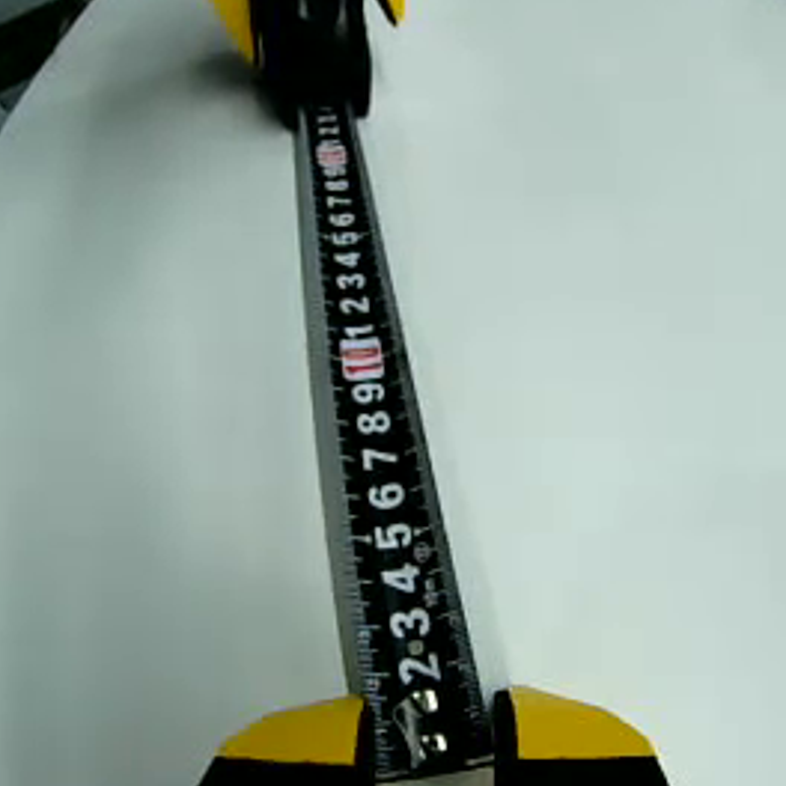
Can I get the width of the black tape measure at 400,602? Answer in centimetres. ~2.6 centimetres.
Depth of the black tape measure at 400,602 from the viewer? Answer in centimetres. ~12.7 centimetres.
